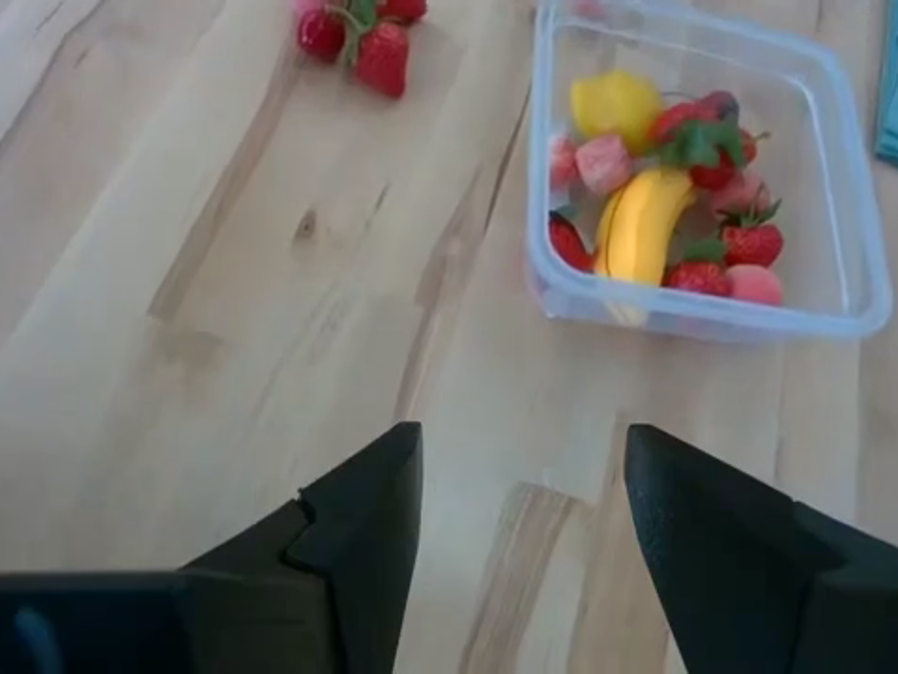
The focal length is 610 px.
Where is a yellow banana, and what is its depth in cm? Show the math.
Pixel: (642, 212)
Edge pixels: (605, 207), (671, 235)
Size in pixels = sqrt((671 - 605)**2 + (235 - 207)**2) = 72 px
True size ~ 3.5 cm
Depth = focal length * true size / size in pixels = 610 * 3.5 / 72 = 29.7 cm
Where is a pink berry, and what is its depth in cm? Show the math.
Pixel: (605, 161)
Edge pixels: (592, 140), (616, 188)
Size in pixels = sqrt((616 - 592)**2 + (188 - 140)**2) = 54 px
True size ~ 2.8 cm
Depth = focal length * true size / size in pixels = 610 * 2.8 / 54 = 31.6 cm
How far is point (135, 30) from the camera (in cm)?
31.1
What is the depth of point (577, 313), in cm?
28.8
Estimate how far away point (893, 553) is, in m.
0.063
